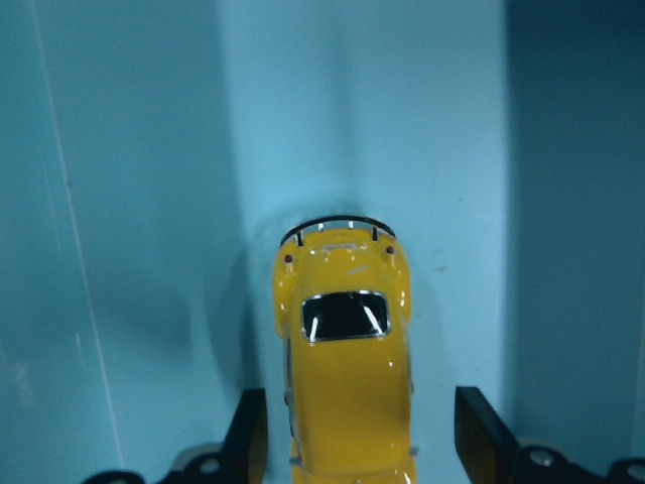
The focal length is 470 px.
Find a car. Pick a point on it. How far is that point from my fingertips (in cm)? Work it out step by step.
Where the fingertips would meet: pixel (359, 410), depth ≈ 16.0 cm
Car: pixel (341, 272), depth ≈ 14.7 cm
Ahead = object depth - fingertip depth = 14.7 - 16.0 = -1.3 cm
Right of the fingertips ≈ -0.7 cm
Down from the fingertips ≈ -4.8 cm
Total distance = √(ahead² + right² + down²) = √((-1.3)² + (-0.7)² + (-4.8)²) = 5.0 cm
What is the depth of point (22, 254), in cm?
17.2
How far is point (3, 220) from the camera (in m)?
0.17
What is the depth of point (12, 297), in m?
0.18
